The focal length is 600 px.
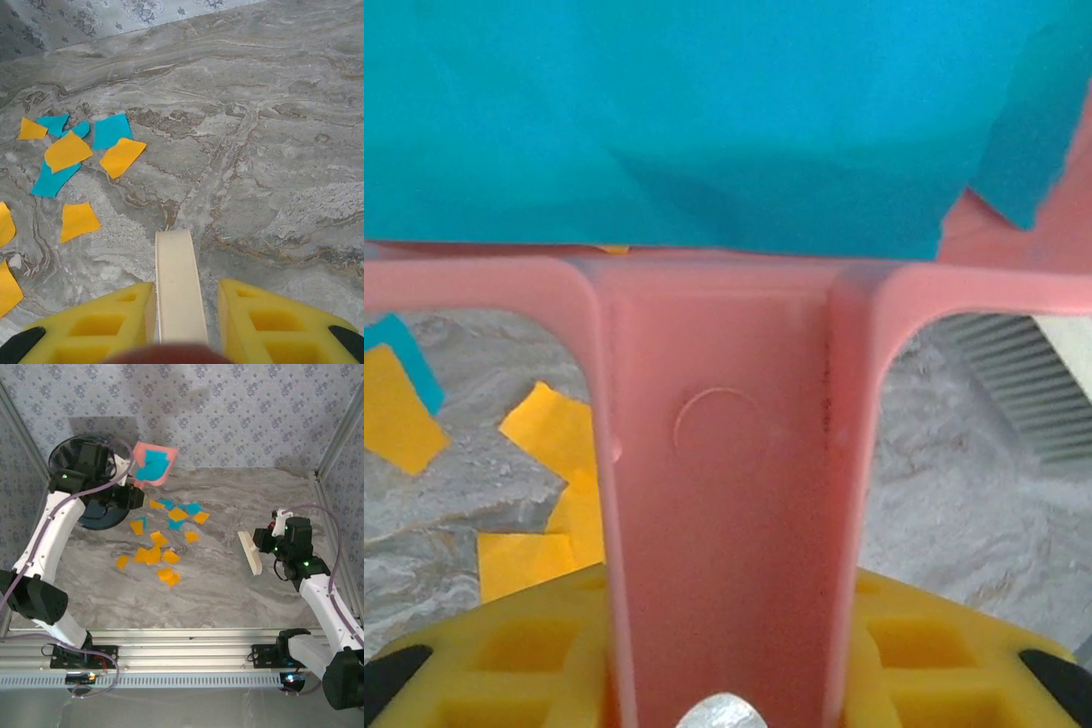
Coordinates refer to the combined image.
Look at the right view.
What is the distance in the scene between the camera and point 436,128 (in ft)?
0.254

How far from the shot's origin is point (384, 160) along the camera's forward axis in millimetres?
76

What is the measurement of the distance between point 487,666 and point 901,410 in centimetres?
42.5

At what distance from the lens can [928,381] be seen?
47.1 cm

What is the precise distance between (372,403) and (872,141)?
1.080 ft

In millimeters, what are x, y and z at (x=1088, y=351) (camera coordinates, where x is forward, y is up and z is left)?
(379, 8, -228)

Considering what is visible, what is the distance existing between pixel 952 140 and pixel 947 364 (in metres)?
0.425

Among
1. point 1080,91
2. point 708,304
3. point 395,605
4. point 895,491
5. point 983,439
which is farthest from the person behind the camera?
point 983,439

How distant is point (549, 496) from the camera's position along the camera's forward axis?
352 mm

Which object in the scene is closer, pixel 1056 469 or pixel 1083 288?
pixel 1083 288

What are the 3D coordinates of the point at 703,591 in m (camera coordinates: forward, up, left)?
(0.059, -0.023, 0.003)

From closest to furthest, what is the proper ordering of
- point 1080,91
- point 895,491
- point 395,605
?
point 1080,91 < point 395,605 < point 895,491

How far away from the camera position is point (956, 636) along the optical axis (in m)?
0.065

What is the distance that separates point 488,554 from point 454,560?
0.019 m

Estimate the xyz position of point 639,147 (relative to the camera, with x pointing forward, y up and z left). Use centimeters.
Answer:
(8.1, 2.9, 1.2)

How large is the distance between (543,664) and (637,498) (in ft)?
0.094

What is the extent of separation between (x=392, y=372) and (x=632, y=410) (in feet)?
1.094

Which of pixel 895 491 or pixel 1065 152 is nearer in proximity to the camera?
pixel 1065 152

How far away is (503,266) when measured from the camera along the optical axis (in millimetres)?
48

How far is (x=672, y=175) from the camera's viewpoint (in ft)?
0.269

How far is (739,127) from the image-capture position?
0.082 metres

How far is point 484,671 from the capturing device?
6.1cm
